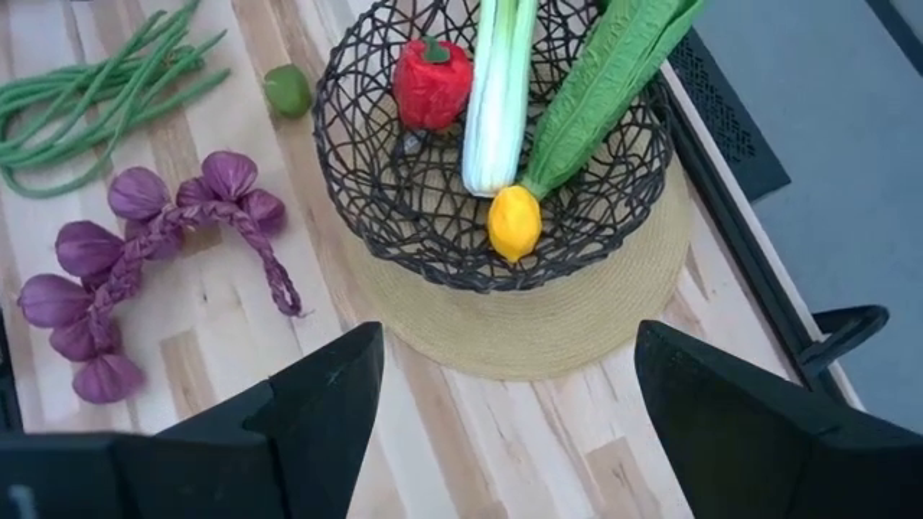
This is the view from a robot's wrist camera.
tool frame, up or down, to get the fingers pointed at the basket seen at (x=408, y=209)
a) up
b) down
b) down
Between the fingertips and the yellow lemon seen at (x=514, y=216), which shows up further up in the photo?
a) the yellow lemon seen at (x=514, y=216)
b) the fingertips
a) the yellow lemon seen at (x=514, y=216)
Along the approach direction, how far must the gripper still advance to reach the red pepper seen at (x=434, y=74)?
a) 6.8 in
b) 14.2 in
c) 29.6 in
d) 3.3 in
b) 14.2 in
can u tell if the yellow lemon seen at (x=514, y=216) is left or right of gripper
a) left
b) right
b) right
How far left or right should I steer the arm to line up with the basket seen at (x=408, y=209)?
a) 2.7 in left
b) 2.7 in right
a) 2.7 in left
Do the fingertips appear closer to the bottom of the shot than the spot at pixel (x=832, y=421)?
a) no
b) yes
a) no
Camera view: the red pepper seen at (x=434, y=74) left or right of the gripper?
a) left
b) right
a) left
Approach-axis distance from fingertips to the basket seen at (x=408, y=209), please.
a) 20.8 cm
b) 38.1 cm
b) 38.1 cm
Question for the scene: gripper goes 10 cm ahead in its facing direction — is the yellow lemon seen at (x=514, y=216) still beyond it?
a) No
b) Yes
b) Yes
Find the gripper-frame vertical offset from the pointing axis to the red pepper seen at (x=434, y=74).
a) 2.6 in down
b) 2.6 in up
b) 2.6 in up
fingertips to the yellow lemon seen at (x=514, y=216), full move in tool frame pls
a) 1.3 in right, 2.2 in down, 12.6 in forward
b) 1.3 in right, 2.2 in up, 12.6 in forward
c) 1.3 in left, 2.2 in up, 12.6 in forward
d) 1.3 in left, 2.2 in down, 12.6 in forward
a) 1.3 in right, 2.2 in down, 12.6 in forward
